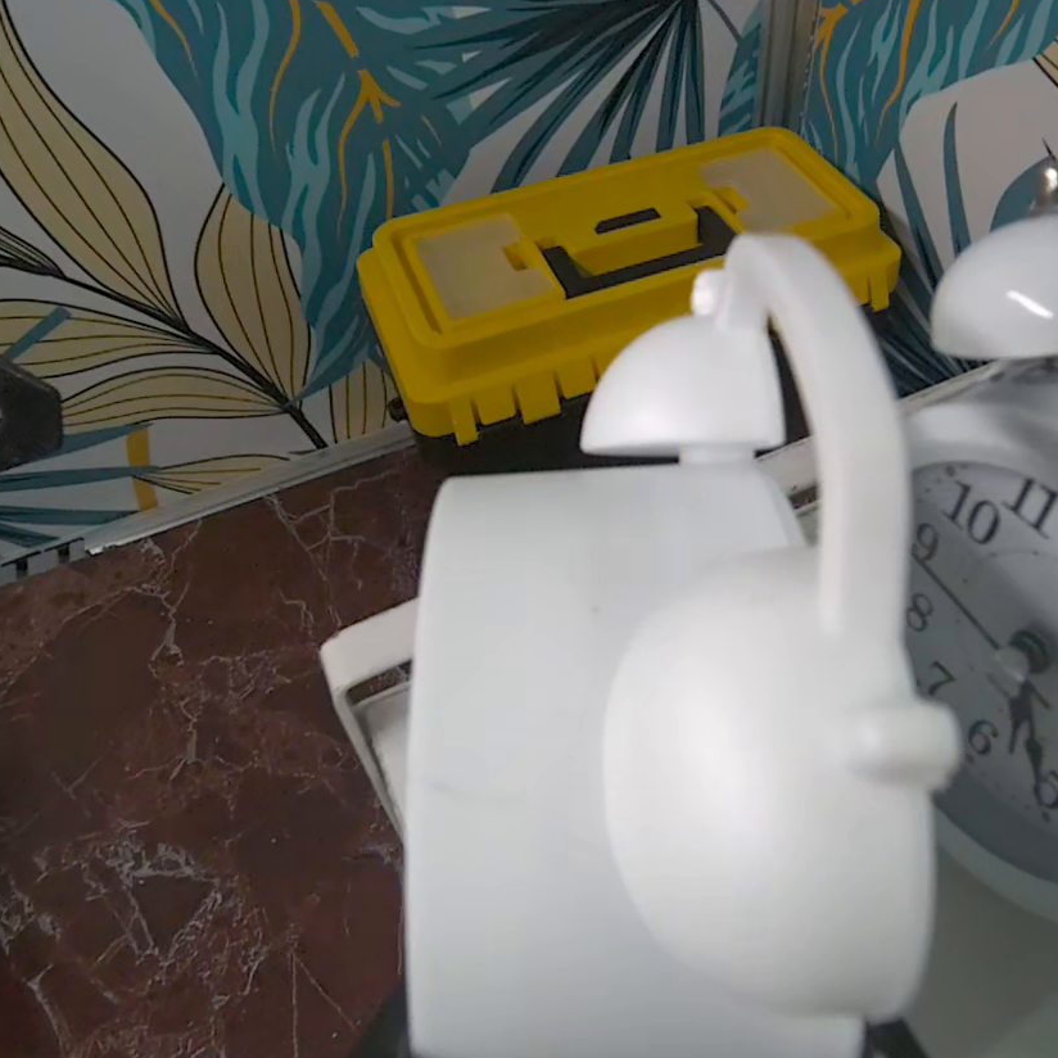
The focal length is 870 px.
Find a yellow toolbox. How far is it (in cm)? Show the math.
Position in the image: (516, 284)
Edges: (383, 347), (861, 193)
Span in pixels = √((861 - 383)² + (347 - 193)²) = 502 px
Physical span ≈ 34.4 cm
Distance from the camera = focal length × physical span / span in pixels = 870 × 34.4 / 502 = 59.6 cm
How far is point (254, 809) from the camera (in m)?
0.525
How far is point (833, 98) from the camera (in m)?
0.705
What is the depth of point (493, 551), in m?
0.090
